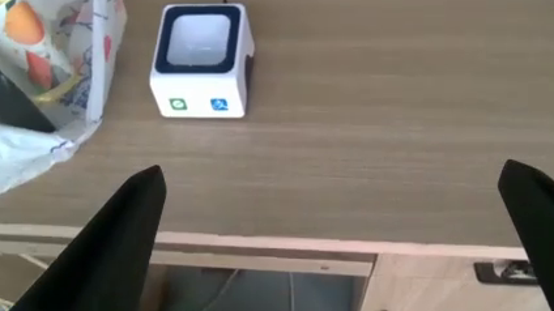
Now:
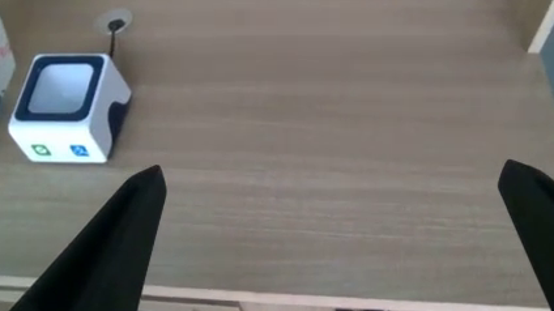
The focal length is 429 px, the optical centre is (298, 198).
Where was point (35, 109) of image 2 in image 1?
[175, 61]
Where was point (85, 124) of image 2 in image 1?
[232, 76]
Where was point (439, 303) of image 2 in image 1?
out of view
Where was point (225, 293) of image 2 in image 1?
[389, 245]
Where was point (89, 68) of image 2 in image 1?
[224, 19]
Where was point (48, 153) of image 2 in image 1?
[185, 108]
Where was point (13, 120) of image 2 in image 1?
[154, 73]
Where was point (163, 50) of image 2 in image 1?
[274, 3]
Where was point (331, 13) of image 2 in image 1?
out of view
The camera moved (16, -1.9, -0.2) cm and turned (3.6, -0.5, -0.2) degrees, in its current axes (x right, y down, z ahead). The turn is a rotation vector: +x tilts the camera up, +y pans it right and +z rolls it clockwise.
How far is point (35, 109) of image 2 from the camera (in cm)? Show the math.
Match in image 1: (175, 61)
Lens distortion: small
Corrected for the turn = (175, 61) rotated by (-3.6, 0.5, 0.2) degrees = (182, 90)
Shift in x = 182 - 35 = 147 px
Pixels from centre = 182 - 298 = -116 px
Depth = (focal length * move right - pixels from centre * move ahead) / shift = (429 * 16 - (-116) * (-0.2)) / 147 = (6864 - 23.2) / 147 = 6840.8 / 147 = 46.5 cm
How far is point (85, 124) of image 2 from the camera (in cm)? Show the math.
Match in image 1: (232, 76)
Lens distortion: small
Corrected for the turn = (232, 76) rotated by (-3.6, 0.5, 0.2) degrees = (237, 105)
Shift in x = 237 - 85 = 152 px
Pixels from centre = 237 - 298 = -61 px
Depth = (focal length * move right - pixels from centre * move ahead) / shift = (429 * 16 - (-61) * (-0.2)) / 152 = (6864 - 12.2) / 152 = 6851.8 / 152 = 45.1 cm
